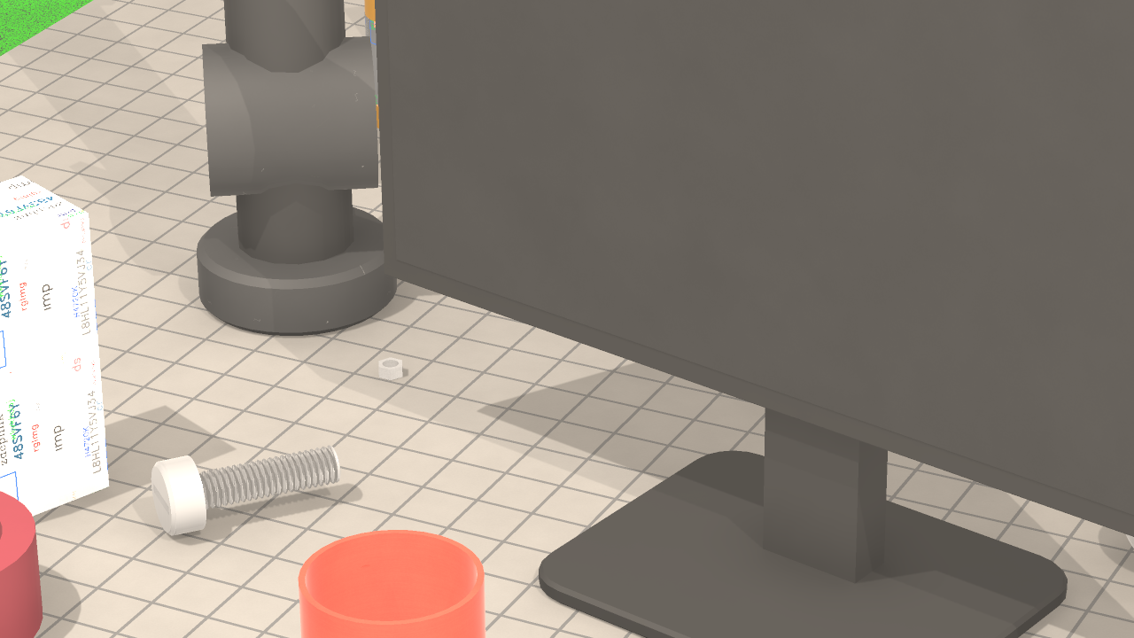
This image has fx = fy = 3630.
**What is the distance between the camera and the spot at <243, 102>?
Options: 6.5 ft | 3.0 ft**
6.5 ft

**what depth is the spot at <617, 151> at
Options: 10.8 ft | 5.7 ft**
5.7 ft

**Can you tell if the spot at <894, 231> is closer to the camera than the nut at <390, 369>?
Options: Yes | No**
Yes

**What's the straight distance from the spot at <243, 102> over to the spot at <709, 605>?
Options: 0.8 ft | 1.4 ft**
1.4 ft

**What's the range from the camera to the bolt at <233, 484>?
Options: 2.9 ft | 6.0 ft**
6.0 ft

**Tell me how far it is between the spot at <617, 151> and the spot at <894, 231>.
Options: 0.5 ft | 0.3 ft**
0.5 ft

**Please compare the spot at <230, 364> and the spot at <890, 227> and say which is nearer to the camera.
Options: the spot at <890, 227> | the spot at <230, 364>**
the spot at <890, 227>

